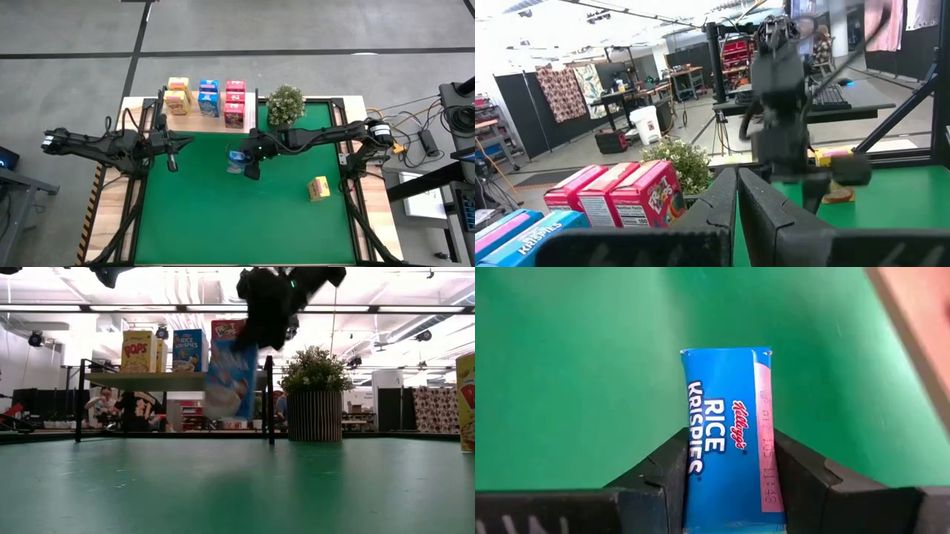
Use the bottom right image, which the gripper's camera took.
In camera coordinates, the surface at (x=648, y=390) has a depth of 28.4 centimeters.
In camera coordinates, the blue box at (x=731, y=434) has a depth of 8.5 centimeters.
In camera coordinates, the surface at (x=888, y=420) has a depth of 25.7 centimeters.
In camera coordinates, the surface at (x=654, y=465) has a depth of 7.1 centimeters.
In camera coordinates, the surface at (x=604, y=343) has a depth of 31.4 centimeters.
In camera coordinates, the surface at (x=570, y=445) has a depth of 26.2 centimeters.
